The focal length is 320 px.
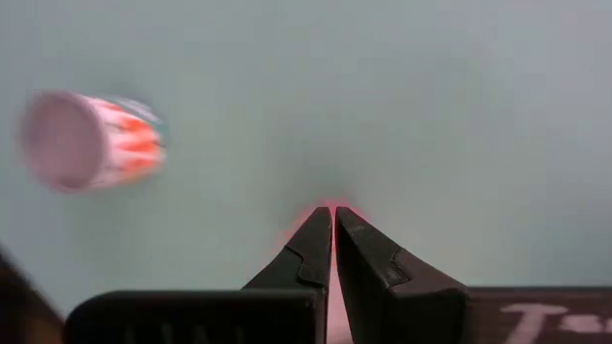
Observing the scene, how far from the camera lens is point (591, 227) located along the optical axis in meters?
0.196

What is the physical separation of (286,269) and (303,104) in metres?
0.176

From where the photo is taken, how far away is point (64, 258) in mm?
296

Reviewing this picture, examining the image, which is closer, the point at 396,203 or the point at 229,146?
the point at 396,203

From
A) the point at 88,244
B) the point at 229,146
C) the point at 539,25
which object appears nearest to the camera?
the point at 539,25

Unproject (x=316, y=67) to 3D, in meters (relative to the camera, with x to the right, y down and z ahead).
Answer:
(0.008, -0.073, 0.222)

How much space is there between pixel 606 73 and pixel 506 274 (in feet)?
0.444

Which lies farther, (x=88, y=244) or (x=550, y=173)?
(x=88, y=244)

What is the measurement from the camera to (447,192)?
0.699 ft

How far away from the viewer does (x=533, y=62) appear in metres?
0.192

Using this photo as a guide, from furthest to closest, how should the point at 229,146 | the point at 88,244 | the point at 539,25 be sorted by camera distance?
the point at 88,244 > the point at 229,146 > the point at 539,25

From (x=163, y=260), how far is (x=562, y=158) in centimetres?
30.2

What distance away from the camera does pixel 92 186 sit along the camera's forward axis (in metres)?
0.209

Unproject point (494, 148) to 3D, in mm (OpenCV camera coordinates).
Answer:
(121, -15, 203)

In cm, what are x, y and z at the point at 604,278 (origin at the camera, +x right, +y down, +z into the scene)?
(18.7, 6.7, 19.8)

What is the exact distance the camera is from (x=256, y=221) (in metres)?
0.247

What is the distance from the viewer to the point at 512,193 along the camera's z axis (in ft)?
0.670

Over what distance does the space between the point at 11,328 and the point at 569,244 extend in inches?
19.35

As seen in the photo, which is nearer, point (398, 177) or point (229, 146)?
point (398, 177)

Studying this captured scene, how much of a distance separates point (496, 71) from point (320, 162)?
12.6 cm

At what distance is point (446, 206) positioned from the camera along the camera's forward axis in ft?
0.704

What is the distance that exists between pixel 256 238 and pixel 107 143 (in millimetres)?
121

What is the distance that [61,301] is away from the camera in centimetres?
30.3
